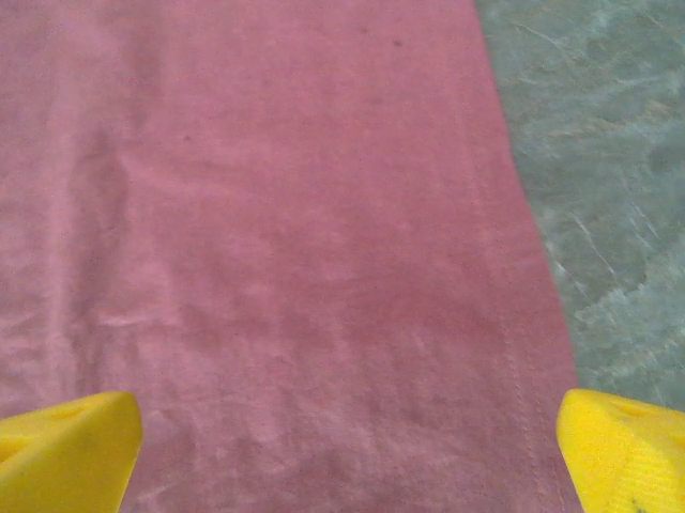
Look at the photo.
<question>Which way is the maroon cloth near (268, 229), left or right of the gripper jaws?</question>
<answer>left</answer>
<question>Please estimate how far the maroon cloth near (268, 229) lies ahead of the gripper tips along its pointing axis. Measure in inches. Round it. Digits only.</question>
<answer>4</answer>
